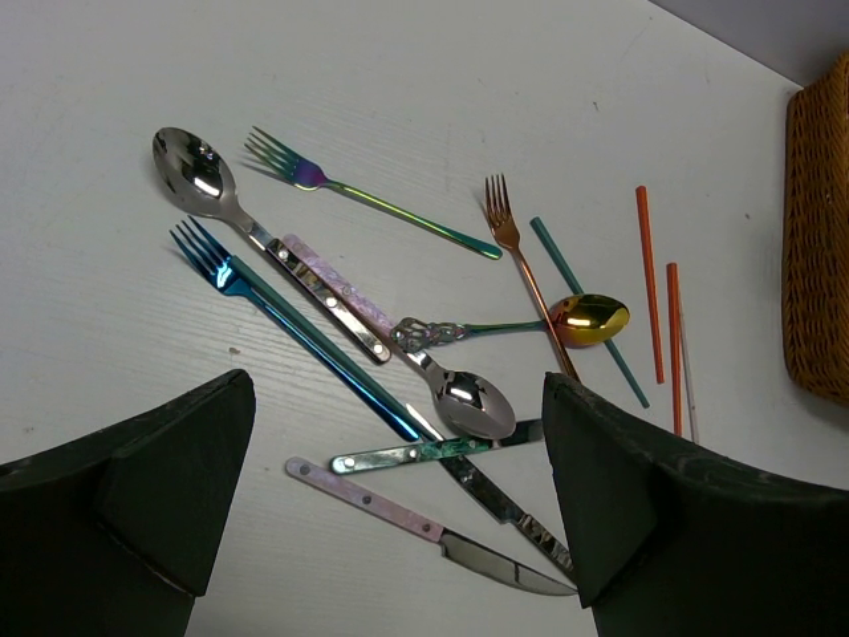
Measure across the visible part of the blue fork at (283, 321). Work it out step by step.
Real size ≈ 21.2 cm
Edge pixels: (177, 229), (418, 439)
Size in the image = √((418 − 177)² + (439 − 229)²) = 320 px
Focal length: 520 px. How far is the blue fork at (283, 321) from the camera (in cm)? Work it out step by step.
Depth = focal length × real size ÷ size in the image = 520 × 21.2 ÷ 320 = 34.5 cm
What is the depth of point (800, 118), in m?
0.59
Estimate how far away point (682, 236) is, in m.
0.50
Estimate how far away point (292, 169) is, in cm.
37.9
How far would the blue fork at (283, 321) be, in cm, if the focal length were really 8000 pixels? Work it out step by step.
Depth = focal length × real size ÷ size in the image = 8000 × 21.2 ÷ 320 = 530.0 cm
